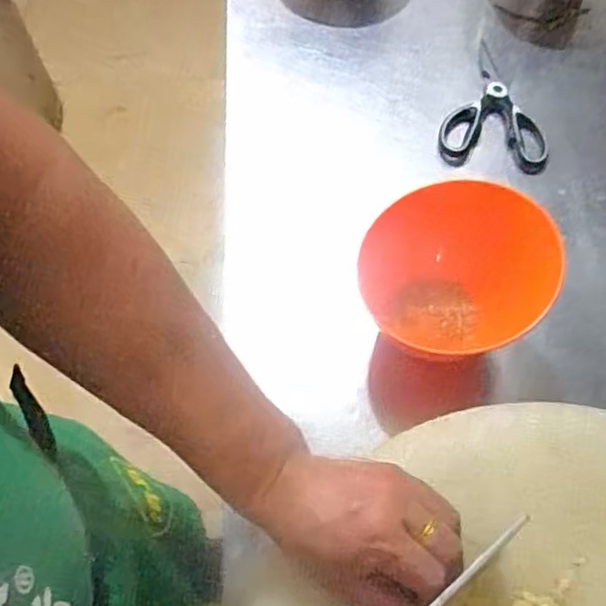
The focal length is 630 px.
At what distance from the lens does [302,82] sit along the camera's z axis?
83.7 centimetres

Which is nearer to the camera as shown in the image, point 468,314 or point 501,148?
point 468,314

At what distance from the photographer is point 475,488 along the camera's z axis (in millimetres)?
405

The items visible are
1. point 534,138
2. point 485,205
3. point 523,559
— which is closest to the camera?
point 523,559

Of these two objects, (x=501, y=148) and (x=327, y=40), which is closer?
(x=501, y=148)

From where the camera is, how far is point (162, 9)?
2.03m

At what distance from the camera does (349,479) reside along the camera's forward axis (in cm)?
35.8

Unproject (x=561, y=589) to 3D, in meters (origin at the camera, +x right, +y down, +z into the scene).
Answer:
(0.163, 0.180, 0.372)

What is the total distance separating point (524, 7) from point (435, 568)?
0.73 meters

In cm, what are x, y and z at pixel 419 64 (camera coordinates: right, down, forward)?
(15.4, -30.8, 85.1)

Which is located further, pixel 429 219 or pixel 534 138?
pixel 534 138

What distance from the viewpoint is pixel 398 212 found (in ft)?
1.94

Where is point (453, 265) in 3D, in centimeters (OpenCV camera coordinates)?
(14.3, -3.5, 59.6)

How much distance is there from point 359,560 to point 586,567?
0.528ft

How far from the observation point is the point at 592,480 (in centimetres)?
40.5

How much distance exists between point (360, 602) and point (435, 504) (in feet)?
0.25

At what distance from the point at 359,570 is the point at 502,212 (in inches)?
13.63

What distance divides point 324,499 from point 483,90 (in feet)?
1.98

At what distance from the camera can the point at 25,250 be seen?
311 mm

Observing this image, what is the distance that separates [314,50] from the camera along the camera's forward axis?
0.84 m

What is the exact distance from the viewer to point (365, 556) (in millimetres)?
330

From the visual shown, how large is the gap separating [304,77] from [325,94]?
34 millimetres

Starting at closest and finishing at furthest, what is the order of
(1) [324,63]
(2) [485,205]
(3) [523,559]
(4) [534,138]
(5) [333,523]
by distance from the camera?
(5) [333,523] < (3) [523,559] < (2) [485,205] < (4) [534,138] < (1) [324,63]
